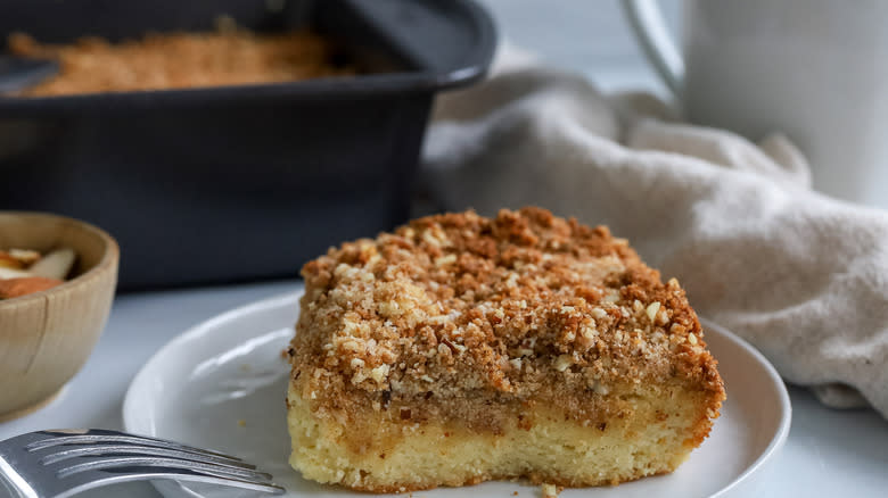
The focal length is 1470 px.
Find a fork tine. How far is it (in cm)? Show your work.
Pixel: (132, 451)
Edge pixels: (43, 456), (255, 467)
Apparent span = sqrt((255 - 43)^2 + (467 - 456)^2) = 212 px
Physical span ≈ 4.1 cm
Distance from the camera = focal length * physical span / apparent span = 1470 * 4.1 / 212 = 28.4 cm
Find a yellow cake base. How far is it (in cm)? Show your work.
Pixel: (496, 454)
Edge pixels: (292, 454), (701, 437)
Apparent span = sqrt((701 - 292)^2 + (454 - 437)^2) = 409 px
Physical span ≈ 8.3 cm
Distance from the camera = focal length * physical span / apparent span = 1470 * 8.3 / 409 = 29.8 cm
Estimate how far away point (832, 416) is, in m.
0.330
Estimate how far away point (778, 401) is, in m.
0.309
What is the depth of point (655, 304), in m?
0.301
